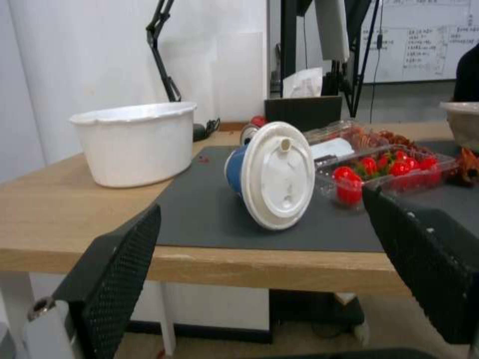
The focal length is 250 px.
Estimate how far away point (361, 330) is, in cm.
109.6
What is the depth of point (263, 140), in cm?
25.4
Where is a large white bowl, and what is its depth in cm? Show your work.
Position in the image: (134, 141)
Edges: (83, 152), (192, 138)
Size in the image = sqrt((192 - 83)^2 + (152 - 138)^2) = 110 px
Real size: about 18.4 cm
Depth = focal length * real size / size in the image = 250 * 18.4 / 110 = 41.8 cm
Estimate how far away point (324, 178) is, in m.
0.319
